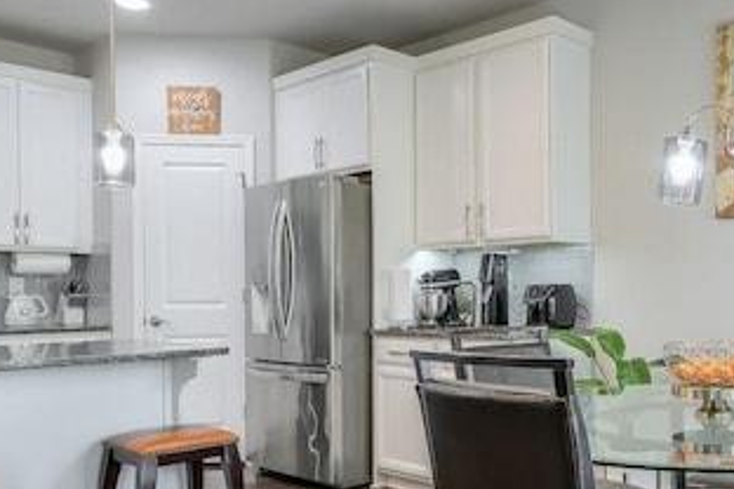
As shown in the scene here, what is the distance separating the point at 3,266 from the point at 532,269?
3.37m

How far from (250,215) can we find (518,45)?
1.91m

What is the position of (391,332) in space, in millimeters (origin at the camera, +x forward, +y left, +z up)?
(4488, -142, -481)

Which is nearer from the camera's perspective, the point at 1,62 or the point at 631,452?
the point at 631,452

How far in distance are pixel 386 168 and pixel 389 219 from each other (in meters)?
0.29

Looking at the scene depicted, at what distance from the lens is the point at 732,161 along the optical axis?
143 inches

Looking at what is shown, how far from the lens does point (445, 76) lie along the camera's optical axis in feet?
15.5

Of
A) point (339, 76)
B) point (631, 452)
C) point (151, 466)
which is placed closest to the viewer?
point (631, 452)

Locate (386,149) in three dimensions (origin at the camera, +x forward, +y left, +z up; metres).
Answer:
(4.79, -0.13, 0.53)

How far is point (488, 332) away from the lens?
3508mm

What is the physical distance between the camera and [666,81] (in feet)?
13.0

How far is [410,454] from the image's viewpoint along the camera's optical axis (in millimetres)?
4359

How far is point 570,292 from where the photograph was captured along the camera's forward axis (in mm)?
4235

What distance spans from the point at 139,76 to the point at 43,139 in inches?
28.3

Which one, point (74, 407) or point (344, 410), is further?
point (344, 410)

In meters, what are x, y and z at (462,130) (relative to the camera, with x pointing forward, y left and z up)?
(4.60, -0.54, 0.62)

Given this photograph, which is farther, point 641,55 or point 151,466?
point 641,55

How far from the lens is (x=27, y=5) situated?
5.08 meters

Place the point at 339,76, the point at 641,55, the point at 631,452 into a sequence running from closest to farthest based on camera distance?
the point at 631,452 → the point at 641,55 → the point at 339,76

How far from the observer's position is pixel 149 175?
537cm

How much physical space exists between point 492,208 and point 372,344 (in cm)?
103

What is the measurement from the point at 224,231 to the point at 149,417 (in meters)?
2.16

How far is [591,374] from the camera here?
4.18 metres
